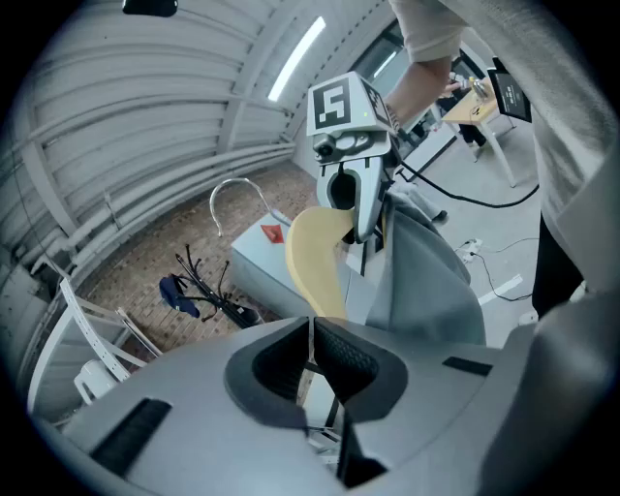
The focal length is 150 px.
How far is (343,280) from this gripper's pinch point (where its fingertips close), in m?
1.06

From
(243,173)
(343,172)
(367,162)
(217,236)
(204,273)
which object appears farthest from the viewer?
(243,173)

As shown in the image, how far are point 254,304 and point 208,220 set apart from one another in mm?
1036

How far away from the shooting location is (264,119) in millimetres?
2023

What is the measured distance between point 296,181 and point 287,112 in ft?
5.05

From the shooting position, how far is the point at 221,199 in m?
1.65

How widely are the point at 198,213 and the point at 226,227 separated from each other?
364 mm

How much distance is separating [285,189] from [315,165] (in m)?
1.34

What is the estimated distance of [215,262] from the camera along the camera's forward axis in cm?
123.7

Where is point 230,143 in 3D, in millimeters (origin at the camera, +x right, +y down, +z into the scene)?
(-1098, -1383, 1580)

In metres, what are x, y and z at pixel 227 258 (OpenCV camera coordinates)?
(-0.834, 0.117, 1.325)

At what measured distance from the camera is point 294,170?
3.08m

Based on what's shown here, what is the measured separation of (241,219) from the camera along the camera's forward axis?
1.66 meters

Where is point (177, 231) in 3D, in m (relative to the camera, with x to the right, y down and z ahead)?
(-1.327, -0.152, 1.147)

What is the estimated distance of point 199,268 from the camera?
1.11 metres

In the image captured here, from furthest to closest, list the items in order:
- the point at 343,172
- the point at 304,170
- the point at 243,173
the point at 304,170
the point at 243,173
the point at 343,172

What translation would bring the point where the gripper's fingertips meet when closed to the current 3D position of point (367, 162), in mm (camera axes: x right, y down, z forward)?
(54, -147, 34)

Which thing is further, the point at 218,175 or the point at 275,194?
the point at 275,194

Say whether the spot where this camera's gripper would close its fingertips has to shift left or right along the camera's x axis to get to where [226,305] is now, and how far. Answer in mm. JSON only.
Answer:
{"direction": "left", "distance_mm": 479}

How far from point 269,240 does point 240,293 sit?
651 millimetres

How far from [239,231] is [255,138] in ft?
6.23

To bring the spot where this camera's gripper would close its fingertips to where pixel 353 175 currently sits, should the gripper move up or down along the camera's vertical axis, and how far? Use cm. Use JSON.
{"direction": "up", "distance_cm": 13.9}

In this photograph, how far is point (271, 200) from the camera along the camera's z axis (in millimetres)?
2130

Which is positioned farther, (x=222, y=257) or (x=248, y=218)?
(x=248, y=218)

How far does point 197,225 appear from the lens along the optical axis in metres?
1.30

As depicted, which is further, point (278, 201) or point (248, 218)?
point (278, 201)

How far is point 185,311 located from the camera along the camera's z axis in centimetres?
56.8
